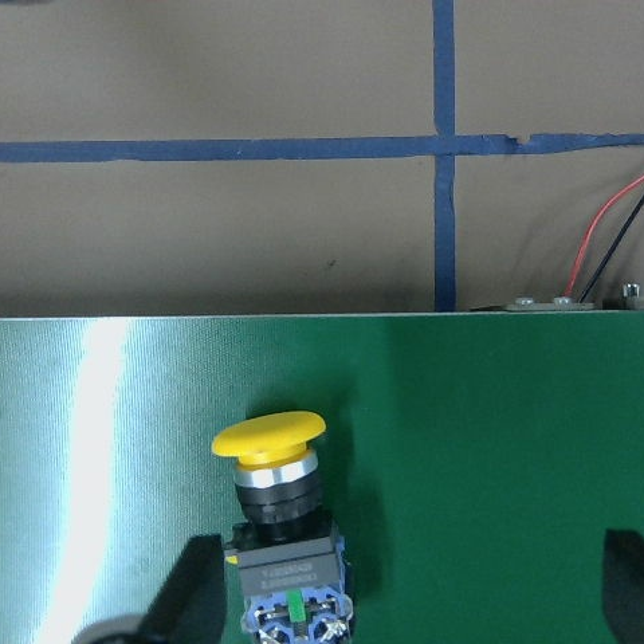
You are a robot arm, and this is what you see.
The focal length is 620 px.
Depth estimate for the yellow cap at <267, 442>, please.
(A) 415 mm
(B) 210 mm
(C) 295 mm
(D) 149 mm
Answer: (B) 210 mm
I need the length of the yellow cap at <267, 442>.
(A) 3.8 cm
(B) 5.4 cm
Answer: (A) 3.8 cm
